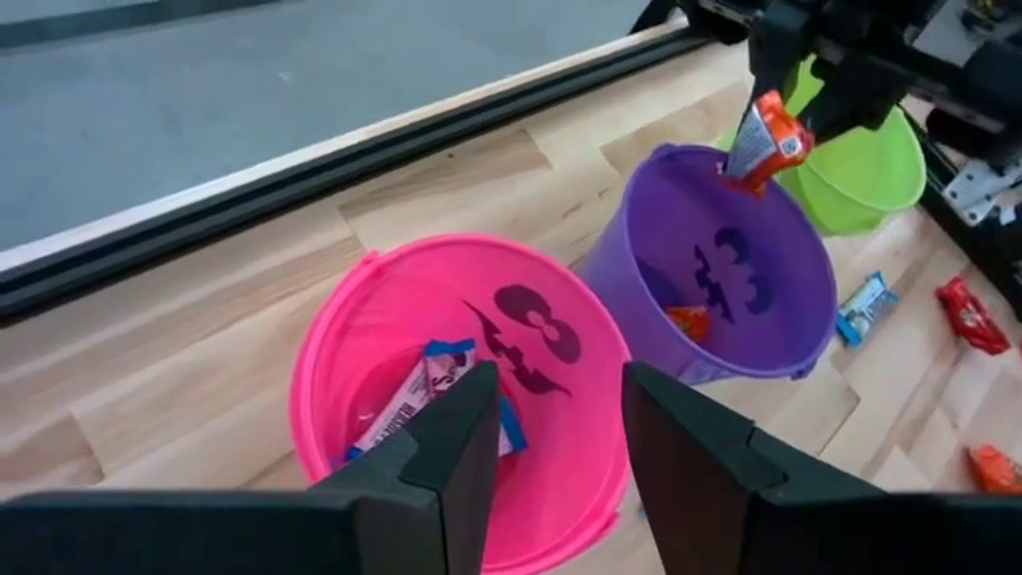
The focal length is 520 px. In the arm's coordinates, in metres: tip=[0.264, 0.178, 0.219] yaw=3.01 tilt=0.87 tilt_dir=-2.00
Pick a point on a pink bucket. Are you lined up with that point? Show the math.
Pink bucket: at (459, 286)
Spot straight below the gripper: (412, 490)
Gap right in the picture ≈ 0.005 m
Gap up in the picture ≈ 0.093 m
Picture right, in the arm's axes = (cos(yaw), sin(yaw)) = (cos(3.01), sin(3.01)) = (-0.991, 0.131)
Picture up, in the arm's axes = (-sin(yaw), cos(yaw)) = (-0.131, -0.991)
Move = gap right * picture right + gap up * picture up = 0.005 * (-0.991, 0.131) + 0.093 * (-0.131, -0.991) = (-0.017, -0.092) m
Goal = tip + move = (0.264, 0.178) + (-0.017, -0.092) = (0.247, 0.086) m
Distance to move = sqrt((-0.017)^2 + (-0.092)^2) = 0.094 m
Lined up (within 0.02 m)? 0.094 >= 0.02, so no
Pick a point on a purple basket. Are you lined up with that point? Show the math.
Purple basket: at (711, 246)
Spot straight below the gripper: (412, 490)
Gap right in the picture ≈ 0.195 m
Gap up in the picture ≈ 0.168 m
Picture right, in the arm's axes = (cos(yaw), sin(yaw)) = (cos(3.01), sin(3.01)) = (-0.991, 0.131)
Picture up, in the arm's axes = (-sin(yaw), cos(yaw)) = (-0.131, -0.991)
Move = gap right * picture right + gap up * picture up = 0.195 * (-0.991, 0.131) + 0.168 * (-0.131, -0.991) = (-0.215, -0.141) m
Goal = tip + move = (0.264, 0.178) + (-0.215, -0.141) = (0.049, 0.037) m
Distance to move = sqrt((-0.215)^2 + (-0.141)^2) = 0.257 m
Lined up (within 0.02 m)? 0.257 >= 0.02, so no
